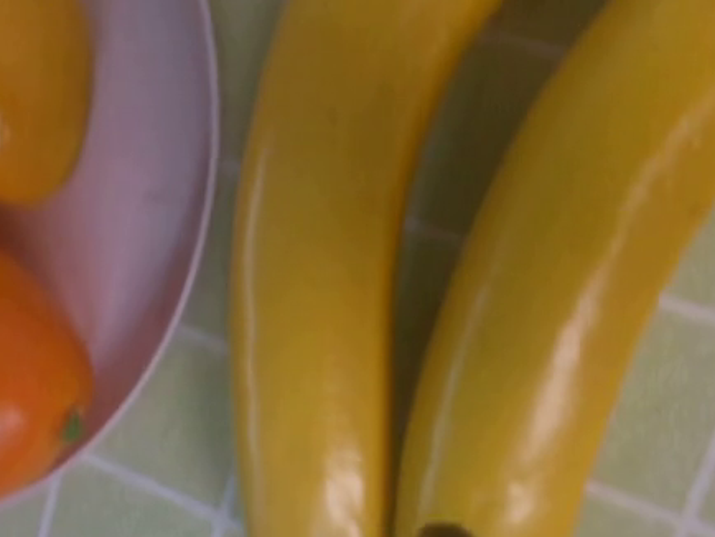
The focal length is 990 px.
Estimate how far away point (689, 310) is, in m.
0.20
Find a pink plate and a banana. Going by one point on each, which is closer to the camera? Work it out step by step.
Pink plate: pixel (116, 246), depth ≈ 23.8 cm
Banana: pixel (668, 94), depth ≈ 16.4 cm
Comparison: 16.4 < 23.8
Closer to the camera: banana
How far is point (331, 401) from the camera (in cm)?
19.7
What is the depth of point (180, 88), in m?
0.23
